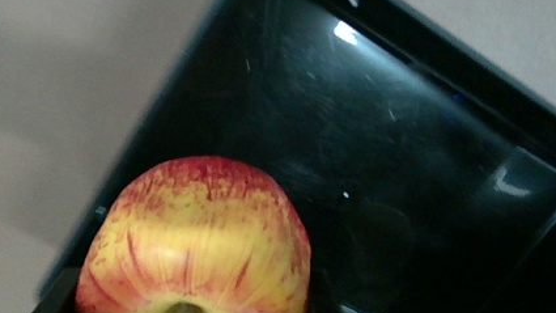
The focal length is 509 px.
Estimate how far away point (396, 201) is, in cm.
37.4
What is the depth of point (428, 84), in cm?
35.2
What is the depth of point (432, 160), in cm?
36.7
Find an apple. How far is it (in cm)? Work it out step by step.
Pixel: (195, 288)
Edge pixels: (76, 291), (308, 291)
Apparent size = 308 − 76 = 232 px
True size ≈ 6.1 cm
Distance from the camera = focal length × true size / apparent size = 509 × 6.1 / 232 = 13.4 cm
